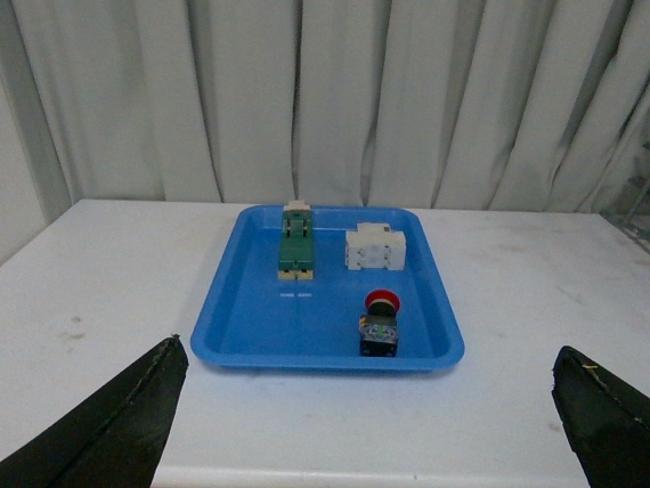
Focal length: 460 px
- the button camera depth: 0.454 meters
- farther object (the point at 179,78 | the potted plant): Not in frame
